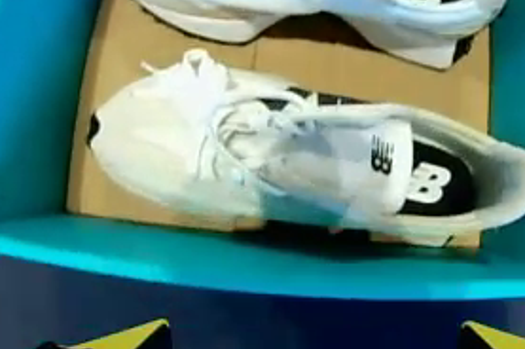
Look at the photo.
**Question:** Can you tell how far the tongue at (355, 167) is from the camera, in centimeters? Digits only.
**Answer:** 21.2

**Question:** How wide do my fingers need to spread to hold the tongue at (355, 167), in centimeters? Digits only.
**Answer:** 4.3

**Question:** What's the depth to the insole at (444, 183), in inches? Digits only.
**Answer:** 10.9

